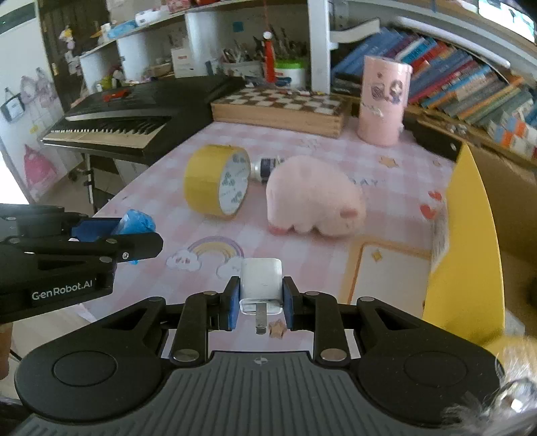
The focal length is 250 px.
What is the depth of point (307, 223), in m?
0.259
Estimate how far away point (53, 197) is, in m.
1.815
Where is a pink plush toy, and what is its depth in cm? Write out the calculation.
Position in the image: (308, 193)
Edges: (266, 193), (363, 197)
Size in pixels = sqrt((363 - 266)^2 + (197 - 193)^2) = 97 px
Real size: about 10.1 cm
Depth = focal length * real size / size in pixels = 250 * 10.1 / 97 = 26.0 cm
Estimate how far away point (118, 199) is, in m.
0.362
